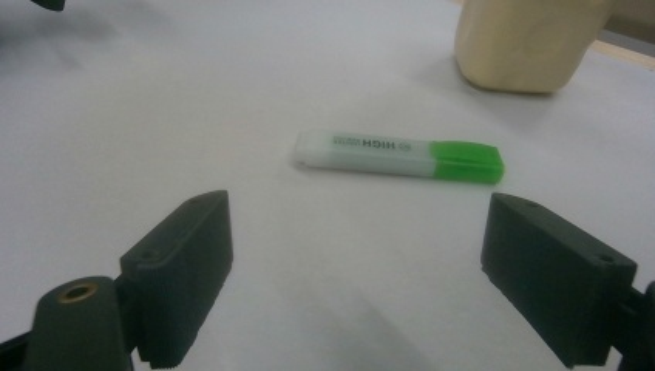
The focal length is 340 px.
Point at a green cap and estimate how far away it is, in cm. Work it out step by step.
Pixel: (468, 163)
Endpoints: (435, 158), (502, 165)
Size in pixels = √((502 − 435)² + (165 − 158)²) = 67 px
Actual size ≈ 3.9 cm
Depth = focal length × actual size ÷ size in pixels = 340 × 3.9 ÷ 67 = 19.8 cm
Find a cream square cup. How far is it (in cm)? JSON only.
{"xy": [530, 40], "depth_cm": 23.2}
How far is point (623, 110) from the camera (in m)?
0.260
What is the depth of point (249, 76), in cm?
27.7
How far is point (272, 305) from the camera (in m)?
0.144
